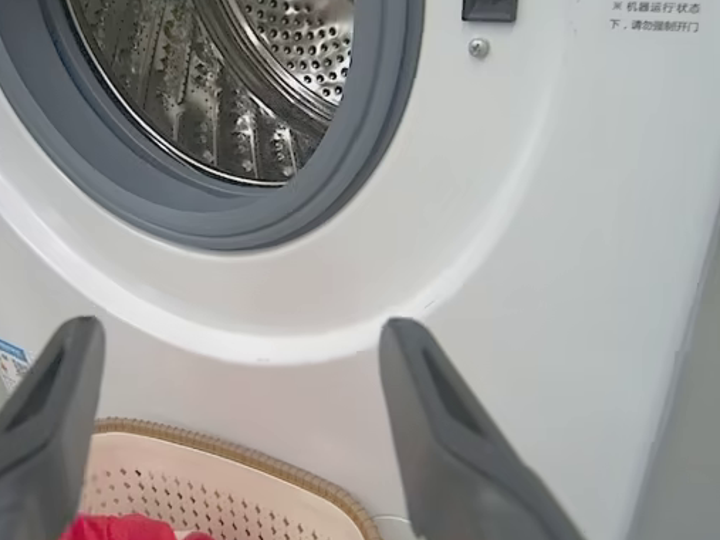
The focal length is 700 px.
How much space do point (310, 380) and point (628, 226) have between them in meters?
0.207

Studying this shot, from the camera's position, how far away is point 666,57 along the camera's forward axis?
258 millimetres

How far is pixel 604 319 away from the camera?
323 mm

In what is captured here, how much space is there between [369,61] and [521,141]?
0.074 meters

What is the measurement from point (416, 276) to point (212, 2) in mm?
450

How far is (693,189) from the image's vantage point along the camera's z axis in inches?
10.96

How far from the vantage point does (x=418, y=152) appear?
0.339m

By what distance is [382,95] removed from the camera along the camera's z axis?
12.84 inches

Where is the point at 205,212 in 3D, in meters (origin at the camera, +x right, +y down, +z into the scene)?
(-0.096, -0.035, 0.425)

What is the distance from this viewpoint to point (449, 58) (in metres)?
0.307

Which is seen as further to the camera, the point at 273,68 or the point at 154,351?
the point at 273,68

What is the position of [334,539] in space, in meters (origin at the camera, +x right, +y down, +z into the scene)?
(-0.019, 0.175, 0.471)

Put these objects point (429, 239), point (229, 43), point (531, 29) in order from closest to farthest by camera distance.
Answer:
point (531, 29) < point (429, 239) < point (229, 43)

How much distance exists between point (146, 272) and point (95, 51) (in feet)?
0.572

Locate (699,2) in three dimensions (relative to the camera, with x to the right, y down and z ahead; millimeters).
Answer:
(109, -88, 245)

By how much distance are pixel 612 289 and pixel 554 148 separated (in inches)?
2.57

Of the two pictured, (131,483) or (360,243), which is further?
(131,483)

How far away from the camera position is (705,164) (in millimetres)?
271

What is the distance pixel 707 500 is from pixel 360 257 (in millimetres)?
404

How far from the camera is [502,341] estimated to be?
35.2 cm

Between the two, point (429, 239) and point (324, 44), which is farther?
point (324, 44)

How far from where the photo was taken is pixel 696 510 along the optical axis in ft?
2.007

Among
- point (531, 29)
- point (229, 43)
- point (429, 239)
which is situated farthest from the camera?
point (229, 43)
